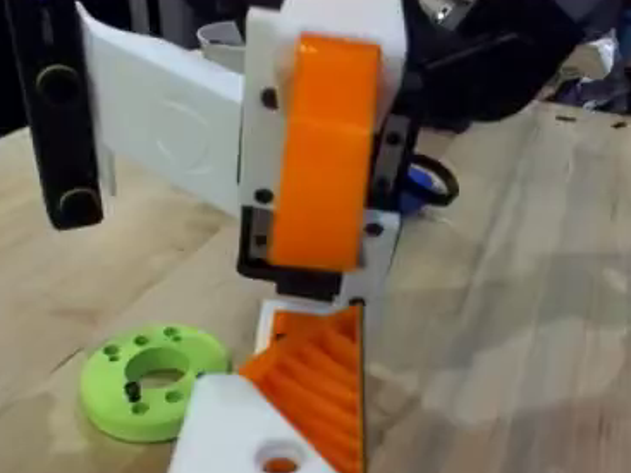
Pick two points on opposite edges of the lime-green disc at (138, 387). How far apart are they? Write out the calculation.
True size ≈ 8.6 cm
Endpoints: (102, 431), (190, 327)
Apparent size = √((190 − 102)² + (431 − 327)²) = 136 px
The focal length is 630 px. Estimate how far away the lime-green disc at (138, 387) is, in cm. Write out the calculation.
Depth = focal length × true size ÷ apparent size = 630 × 8.6 ÷ 136 = 39.8 cm
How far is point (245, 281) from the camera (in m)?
0.498
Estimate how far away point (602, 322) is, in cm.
48.7
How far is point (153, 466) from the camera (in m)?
0.346
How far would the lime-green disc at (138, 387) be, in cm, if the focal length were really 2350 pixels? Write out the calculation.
Depth = focal length × true size ÷ apparent size = 2350 × 8.6 ÷ 136 = 148.6 cm
